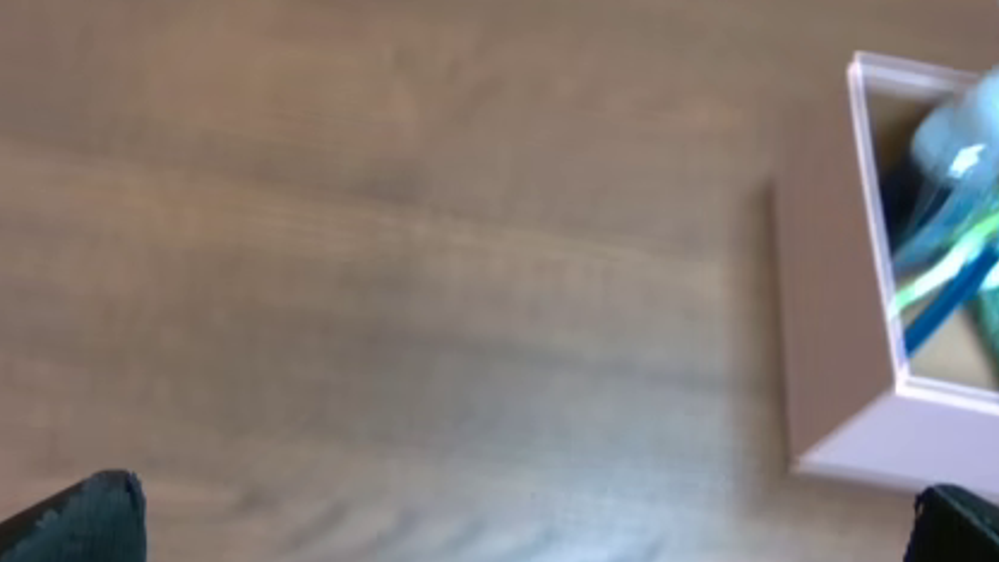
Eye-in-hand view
Which way is the soap pump bottle, left or right of the gripper jaws?
right

remaining gripper advance to the soap pump bottle? I need it in centimeters.
27.8

